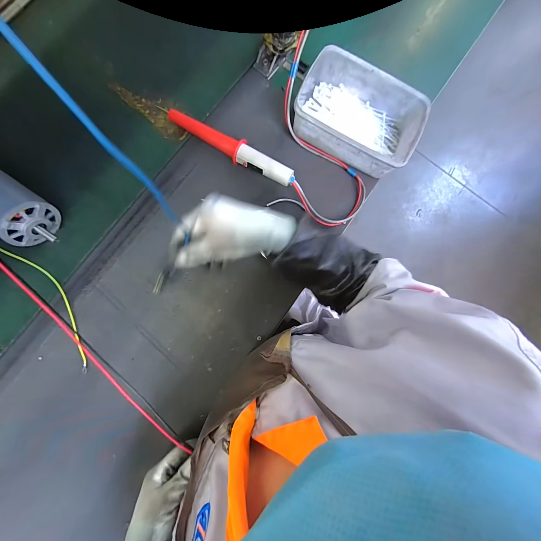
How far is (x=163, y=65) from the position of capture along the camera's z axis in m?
0.44

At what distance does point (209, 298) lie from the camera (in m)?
0.42

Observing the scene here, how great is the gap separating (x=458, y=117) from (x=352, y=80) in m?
1.52

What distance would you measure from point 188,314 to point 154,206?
20.5 cm

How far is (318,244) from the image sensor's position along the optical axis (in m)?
0.29

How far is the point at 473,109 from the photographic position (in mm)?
1380

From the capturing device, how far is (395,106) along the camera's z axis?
45.0 centimetres

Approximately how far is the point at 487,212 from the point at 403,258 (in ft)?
1.71

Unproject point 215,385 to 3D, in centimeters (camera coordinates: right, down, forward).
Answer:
(-9.6, 19.9, 39.6)

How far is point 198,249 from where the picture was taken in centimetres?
27.2

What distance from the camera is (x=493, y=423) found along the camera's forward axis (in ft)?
0.42

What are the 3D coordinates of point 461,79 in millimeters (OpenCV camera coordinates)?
(1186, -1189, 1422)

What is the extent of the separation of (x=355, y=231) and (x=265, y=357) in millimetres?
1407

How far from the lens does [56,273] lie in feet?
1.25

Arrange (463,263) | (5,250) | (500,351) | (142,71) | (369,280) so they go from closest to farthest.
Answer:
(500,351)
(369,280)
(5,250)
(142,71)
(463,263)

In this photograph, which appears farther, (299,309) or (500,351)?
(299,309)

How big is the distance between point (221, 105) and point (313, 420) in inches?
20.81

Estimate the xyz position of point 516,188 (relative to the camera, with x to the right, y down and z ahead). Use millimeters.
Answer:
(1361, -457, 1268)

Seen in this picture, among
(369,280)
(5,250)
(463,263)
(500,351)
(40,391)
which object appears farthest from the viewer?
(463,263)

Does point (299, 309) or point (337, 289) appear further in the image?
point (299, 309)

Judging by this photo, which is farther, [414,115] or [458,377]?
[414,115]

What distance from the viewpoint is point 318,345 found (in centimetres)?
23.8

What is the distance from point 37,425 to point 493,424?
0.60 m
